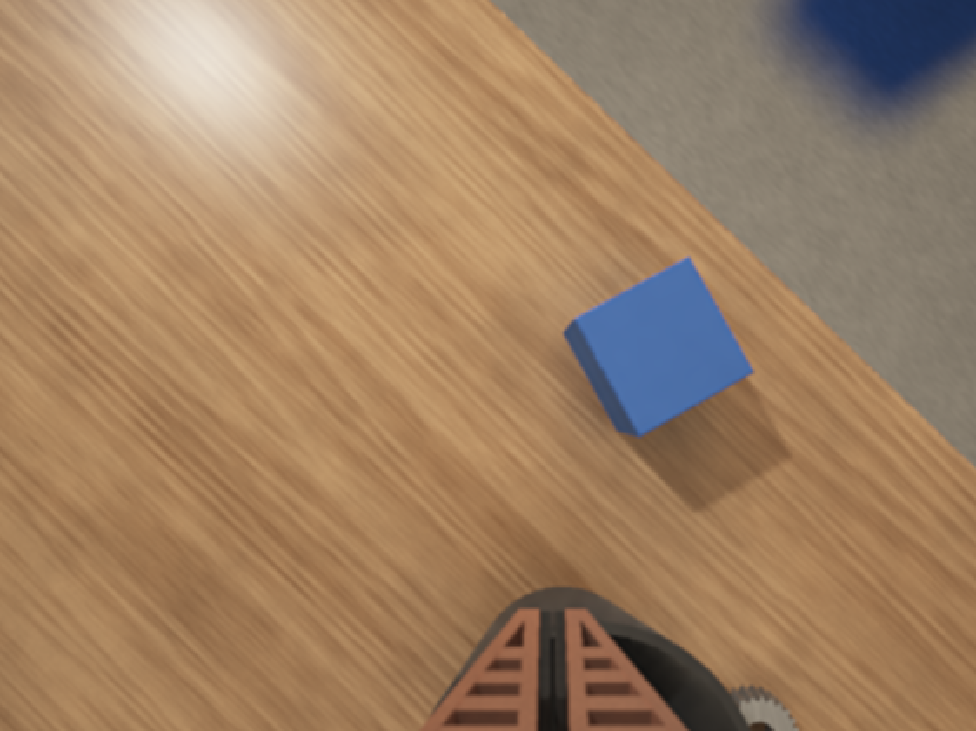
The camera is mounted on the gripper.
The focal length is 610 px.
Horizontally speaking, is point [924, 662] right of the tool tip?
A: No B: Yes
B
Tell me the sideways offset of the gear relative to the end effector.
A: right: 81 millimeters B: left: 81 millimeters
A
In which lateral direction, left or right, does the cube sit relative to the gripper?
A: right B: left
A
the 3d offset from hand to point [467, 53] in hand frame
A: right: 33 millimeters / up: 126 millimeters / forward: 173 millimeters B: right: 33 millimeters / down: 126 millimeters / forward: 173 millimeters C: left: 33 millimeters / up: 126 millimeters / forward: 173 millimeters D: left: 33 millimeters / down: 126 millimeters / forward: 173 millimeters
C
